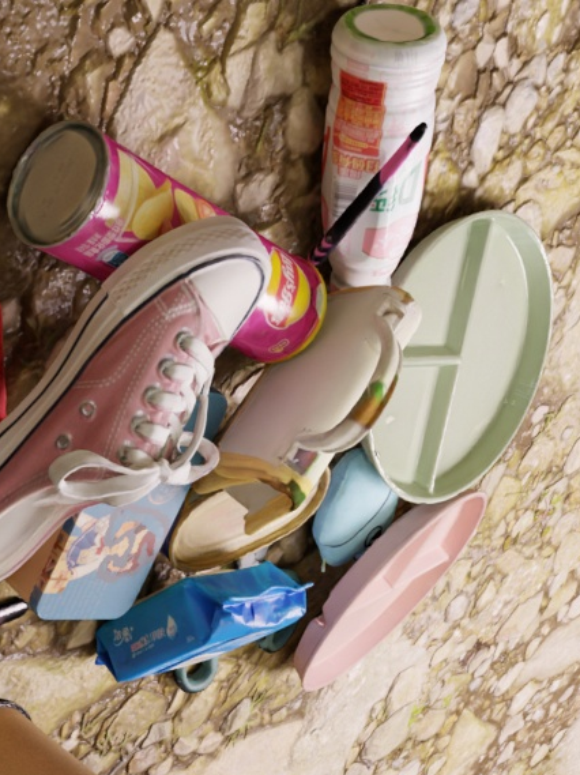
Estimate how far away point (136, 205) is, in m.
0.675
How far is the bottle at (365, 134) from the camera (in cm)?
79.3
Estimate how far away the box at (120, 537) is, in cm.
78.1
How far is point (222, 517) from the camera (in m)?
0.864
